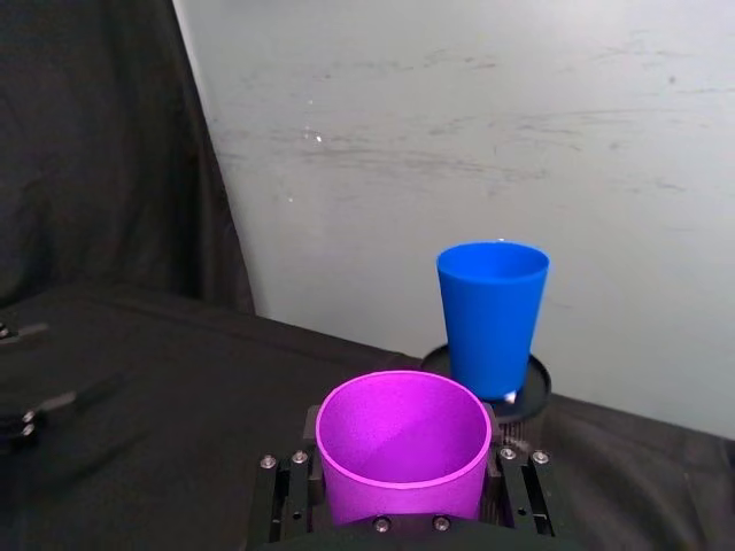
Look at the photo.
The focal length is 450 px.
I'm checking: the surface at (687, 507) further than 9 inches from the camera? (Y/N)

Y.

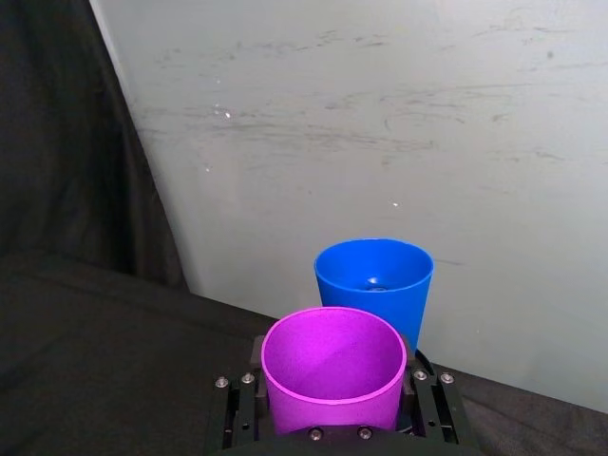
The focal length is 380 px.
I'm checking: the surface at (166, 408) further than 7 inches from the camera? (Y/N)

Y.

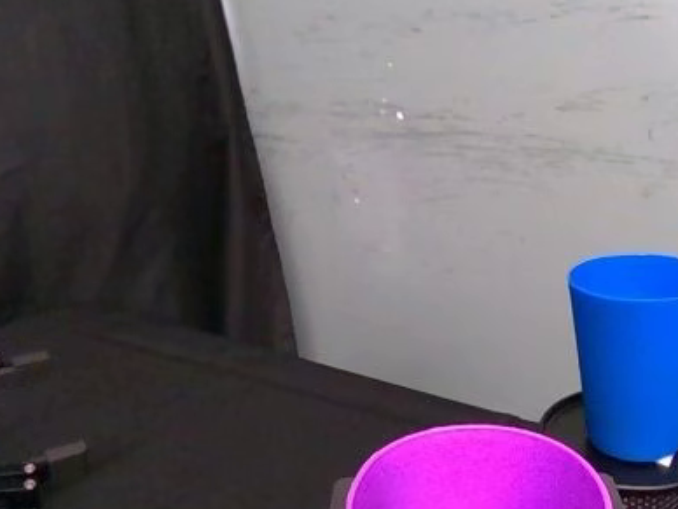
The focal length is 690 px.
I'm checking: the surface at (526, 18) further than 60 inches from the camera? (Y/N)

N.

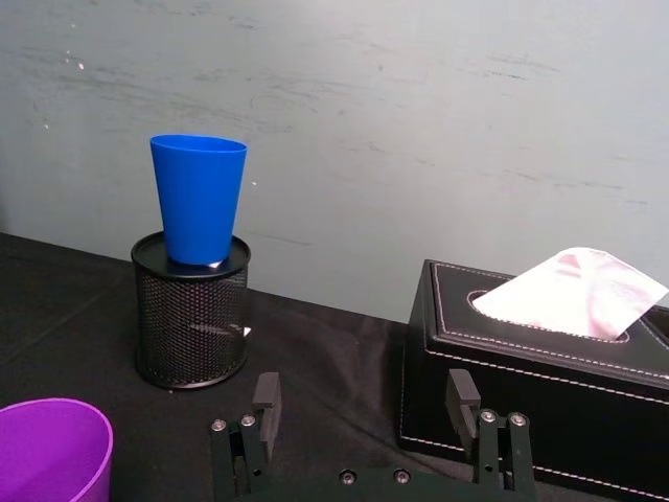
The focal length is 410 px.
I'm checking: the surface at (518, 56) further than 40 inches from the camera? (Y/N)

N.

